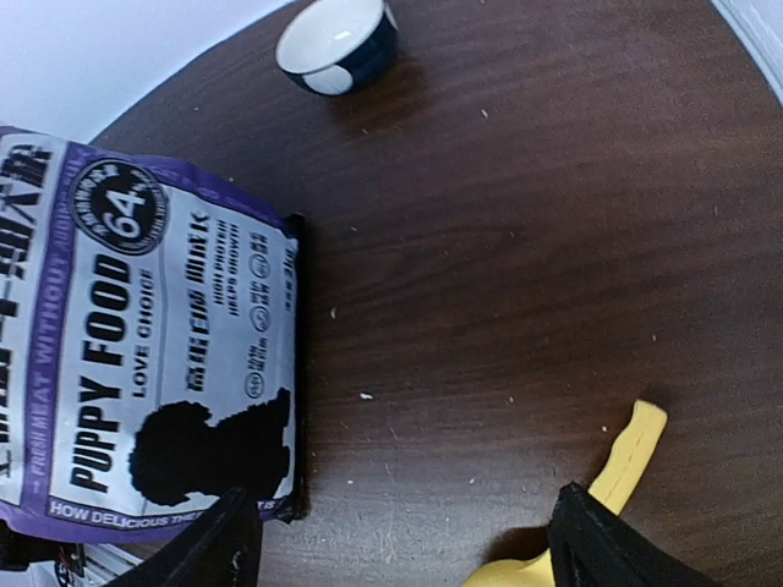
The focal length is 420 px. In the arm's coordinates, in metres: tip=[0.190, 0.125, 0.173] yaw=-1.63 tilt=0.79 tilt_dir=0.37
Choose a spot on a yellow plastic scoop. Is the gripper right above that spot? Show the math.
Yellow plastic scoop: at (613, 488)
Spot straight below the gripper: (510, 448)
Gap right in the picture: about 0.061 m
Gap up in the picture: about -0.023 m
Picture right, in the arm's axes = (cos(yaw), sin(yaw)) = (cos(-1.63), sin(-1.63)) = (-0.059, -0.998)
Picture up, in the arm's axes = (-sin(yaw), cos(yaw)) = (0.998, -0.059)
Move = gap right * picture right + gap up * picture up = 0.061 * (-0.059, -0.998) + (-0.023) * (0.998, -0.059) = (-0.027, -0.060) m
Target = tip + move = (0.190, 0.125) + (-0.027, -0.060) = (0.163, 0.065) m
Length of the move = sqrt((-0.027)^2 + (-0.060)^2) = 0.066 m
Lined up (within 0.02 m)? 0.066 >= 0.02, so no
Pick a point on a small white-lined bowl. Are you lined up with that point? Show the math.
Small white-lined bowl: at (338, 45)
Spot straight below the gripper: (510, 448)
Gap right in the picture: about -0.102 m
Gap up in the picture: about 0.327 m
Picture right, in the arm's axes = (cos(yaw), sin(yaw)) = (cos(-1.63), sin(-1.63)) = (-0.059, -0.998)
Picture up, in the arm's axes = (-sin(yaw), cos(yaw)) = (0.998, -0.059)
Move = gap right * picture right + gap up * picture up = -0.102 * (-0.059, -0.998) + 0.327 * (0.998, -0.059) = (0.332, 0.083) m
Target = tip + move = (0.190, 0.125) + (0.332, 0.083) = (0.522, 0.208) m
Length of the move = sqrt(0.332^2 + 0.083^2) = 0.342 m
Lined up (within 0.02 m)? 0.342 >= 0.02, so no
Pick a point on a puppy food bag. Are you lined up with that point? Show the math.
Puppy food bag: at (148, 275)
Spot straight below the gripper: (510, 448)
Gap right in the picture: about -0.153 m
Gap up in the picture: about 0.092 m
Picture right, in the arm's axes = (cos(yaw), sin(yaw)) = (cos(-1.63), sin(-1.63)) = (-0.059, -0.998)
Picture up, in the arm's axes = (-sin(yaw), cos(yaw)) = (0.998, -0.059)
Move = gap right * picture right + gap up * picture up = -0.153 * (-0.059, -0.998) + 0.092 * (0.998, -0.059) = (0.101, 0.147) m
Target = tip + move = (0.190, 0.125) + (0.101, 0.147) = (0.291, 0.272) m
Length of the move = sqrt(0.101^2 + 0.147^2) = 0.178 m
Lined up (within 0.02 m)? 0.178 >= 0.02, so no
